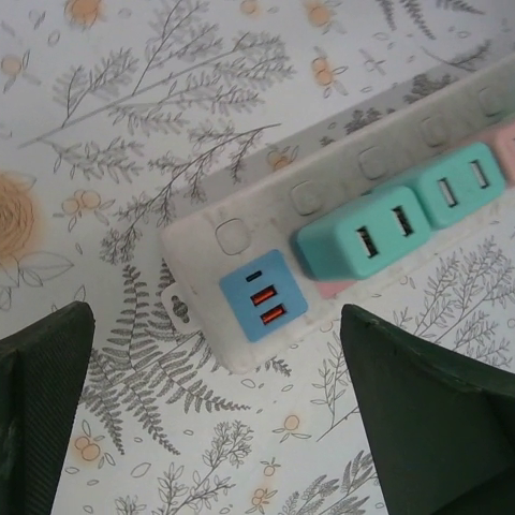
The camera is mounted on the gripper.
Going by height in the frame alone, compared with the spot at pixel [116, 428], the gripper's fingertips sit higher.
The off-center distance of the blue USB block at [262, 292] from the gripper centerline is 22 millimeters to the right.
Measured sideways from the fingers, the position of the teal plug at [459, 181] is 99 millimeters to the right.
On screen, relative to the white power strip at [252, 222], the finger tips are lower.
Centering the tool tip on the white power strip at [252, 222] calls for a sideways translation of 17 millimeters to the right.
